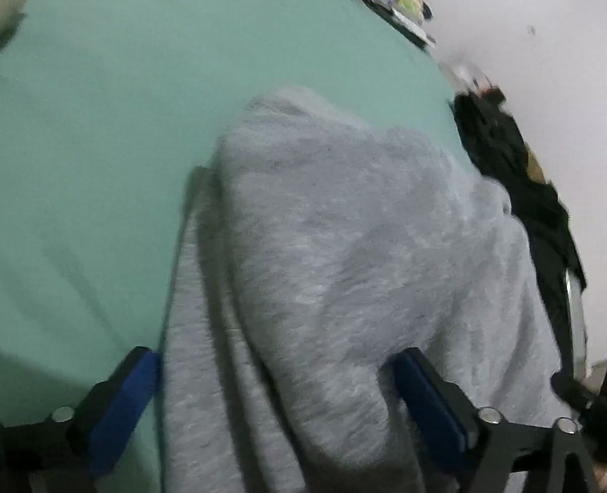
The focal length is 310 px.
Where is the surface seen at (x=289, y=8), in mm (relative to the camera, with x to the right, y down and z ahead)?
(-13, -370, 379)

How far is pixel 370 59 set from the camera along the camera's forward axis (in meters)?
0.484

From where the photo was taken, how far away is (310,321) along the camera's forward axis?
102 mm

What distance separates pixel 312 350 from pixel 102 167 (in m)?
0.122

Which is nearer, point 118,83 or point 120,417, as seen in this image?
point 120,417

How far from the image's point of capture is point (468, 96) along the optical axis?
0.697 m

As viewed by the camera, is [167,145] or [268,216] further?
[167,145]

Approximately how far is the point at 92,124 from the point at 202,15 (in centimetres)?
19.7

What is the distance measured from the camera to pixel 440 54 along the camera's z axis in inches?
72.96

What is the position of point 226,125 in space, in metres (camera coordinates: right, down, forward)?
(-0.047, -0.077, 0.182)

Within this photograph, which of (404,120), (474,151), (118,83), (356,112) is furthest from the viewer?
(474,151)

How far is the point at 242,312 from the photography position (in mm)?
110

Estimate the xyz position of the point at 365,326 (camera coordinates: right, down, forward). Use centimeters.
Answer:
(2.3, 2.9, 10.9)

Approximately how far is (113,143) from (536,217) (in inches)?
28.07

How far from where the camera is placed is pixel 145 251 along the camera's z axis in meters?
0.119

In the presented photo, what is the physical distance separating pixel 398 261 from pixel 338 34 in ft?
1.630

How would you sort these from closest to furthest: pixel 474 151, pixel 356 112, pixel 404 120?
1. pixel 356 112
2. pixel 404 120
3. pixel 474 151

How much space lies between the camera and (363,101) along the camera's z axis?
344 mm

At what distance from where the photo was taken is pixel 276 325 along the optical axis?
0.327 feet

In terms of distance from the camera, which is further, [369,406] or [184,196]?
[184,196]

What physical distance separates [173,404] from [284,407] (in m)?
0.039

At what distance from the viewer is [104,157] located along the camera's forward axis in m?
0.122

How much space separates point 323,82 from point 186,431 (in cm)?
32.7
